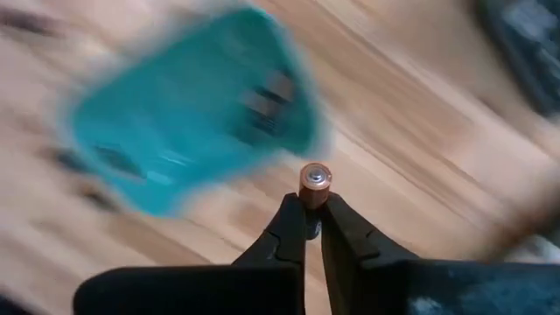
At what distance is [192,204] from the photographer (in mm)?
271

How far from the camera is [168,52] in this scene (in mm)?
222

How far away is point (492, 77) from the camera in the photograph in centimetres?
19.9

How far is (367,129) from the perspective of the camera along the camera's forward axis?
22.3 centimetres

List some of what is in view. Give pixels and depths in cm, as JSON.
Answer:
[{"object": "silvery cap", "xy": [316, 178], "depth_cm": 8.9}, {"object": "teal tray", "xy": [193, 104], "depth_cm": 23.4}]

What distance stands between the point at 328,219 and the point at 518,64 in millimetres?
177

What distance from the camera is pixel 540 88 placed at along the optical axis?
18.0cm

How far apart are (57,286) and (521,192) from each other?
0.494 meters

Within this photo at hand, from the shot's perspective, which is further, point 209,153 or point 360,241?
point 209,153

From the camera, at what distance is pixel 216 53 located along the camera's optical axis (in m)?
0.218

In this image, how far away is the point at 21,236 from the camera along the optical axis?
316 mm

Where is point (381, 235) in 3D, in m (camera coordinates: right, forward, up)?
(0.024, 0.071, -0.019)

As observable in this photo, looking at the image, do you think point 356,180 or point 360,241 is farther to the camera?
point 356,180

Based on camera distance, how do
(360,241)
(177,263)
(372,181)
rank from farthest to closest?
(177,263), (372,181), (360,241)

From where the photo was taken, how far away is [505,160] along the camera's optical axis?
218 millimetres

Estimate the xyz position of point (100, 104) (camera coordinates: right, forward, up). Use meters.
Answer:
(-0.162, 0.246, 0.047)

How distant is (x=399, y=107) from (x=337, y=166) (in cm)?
6.7
